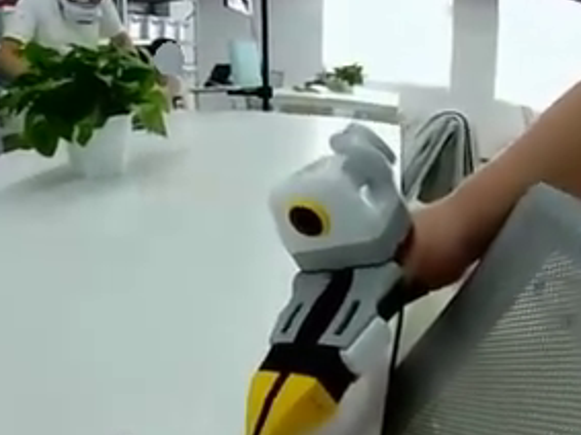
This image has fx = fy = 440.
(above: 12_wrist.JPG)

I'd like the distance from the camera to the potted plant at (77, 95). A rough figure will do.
75 cm
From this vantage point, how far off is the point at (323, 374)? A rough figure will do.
22 cm
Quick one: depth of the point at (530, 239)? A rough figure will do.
26 cm
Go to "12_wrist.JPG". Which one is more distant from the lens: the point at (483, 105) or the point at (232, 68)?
the point at (483, 105)
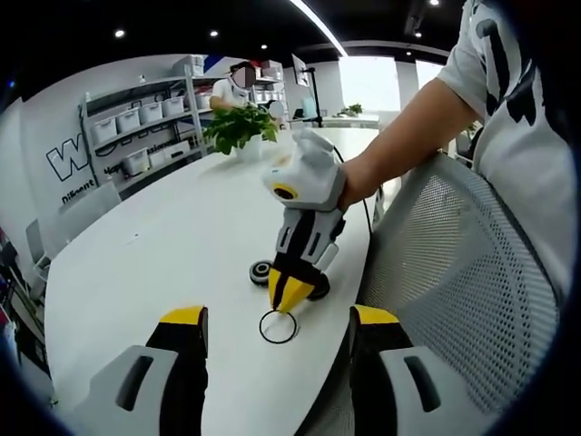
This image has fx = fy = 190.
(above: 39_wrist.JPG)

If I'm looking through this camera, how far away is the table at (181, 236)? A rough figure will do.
42 cm
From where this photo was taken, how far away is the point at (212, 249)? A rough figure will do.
36 cm
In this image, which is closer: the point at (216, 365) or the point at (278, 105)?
the point at (216, 365)
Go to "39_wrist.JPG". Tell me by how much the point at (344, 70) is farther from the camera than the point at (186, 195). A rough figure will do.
323 cm
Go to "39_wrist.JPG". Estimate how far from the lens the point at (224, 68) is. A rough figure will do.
288 cm
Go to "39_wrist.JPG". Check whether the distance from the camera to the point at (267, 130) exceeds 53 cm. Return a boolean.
true
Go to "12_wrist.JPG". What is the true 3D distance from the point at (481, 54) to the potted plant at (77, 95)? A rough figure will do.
520 cm
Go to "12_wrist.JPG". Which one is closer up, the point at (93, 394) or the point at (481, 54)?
the point at (93, 394)
